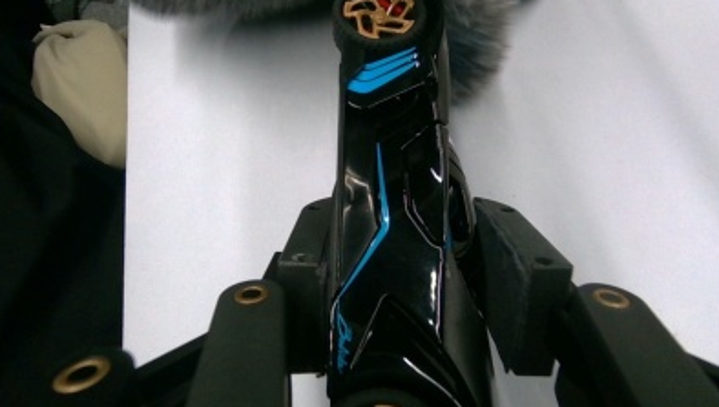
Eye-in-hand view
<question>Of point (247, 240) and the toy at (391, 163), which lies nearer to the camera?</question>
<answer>toy at (391, 163)</answer>
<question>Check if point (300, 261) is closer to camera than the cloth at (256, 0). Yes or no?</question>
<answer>yes</answer>
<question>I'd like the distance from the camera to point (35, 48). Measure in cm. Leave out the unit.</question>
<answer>30.8</answer>
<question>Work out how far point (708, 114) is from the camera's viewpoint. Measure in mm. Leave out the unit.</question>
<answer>154</answer>
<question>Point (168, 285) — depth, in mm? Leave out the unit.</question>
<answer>135</answer>
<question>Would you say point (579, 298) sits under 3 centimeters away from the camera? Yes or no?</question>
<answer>no</answer>
